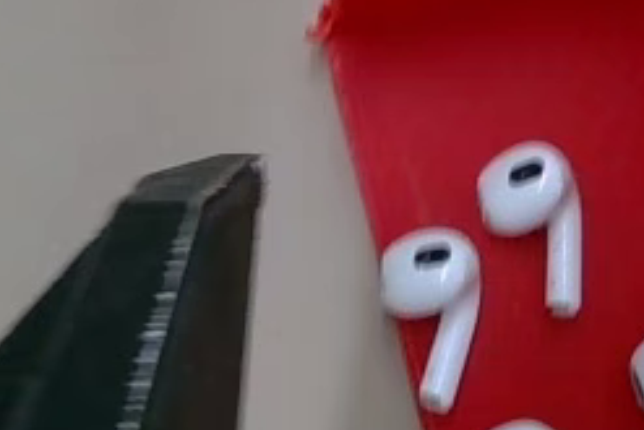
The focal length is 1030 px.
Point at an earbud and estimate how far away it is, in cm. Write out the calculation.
Location: (525, 188)
Edge pixels: (511, 147), (567, 315)
Size in pixels = √((567 − 511)² + (315 − 147)²) = 177 px
Actual size ≈ 3.2 cm
Depth = focal length × actual size ÷ size in pixels = 1030 × 3.2 ÷ 177 = 18.6 cm
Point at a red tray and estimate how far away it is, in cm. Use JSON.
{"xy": [600, 29], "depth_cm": 20.1}
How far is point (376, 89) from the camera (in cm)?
19.8
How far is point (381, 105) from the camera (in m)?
0.20
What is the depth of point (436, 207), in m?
0.19
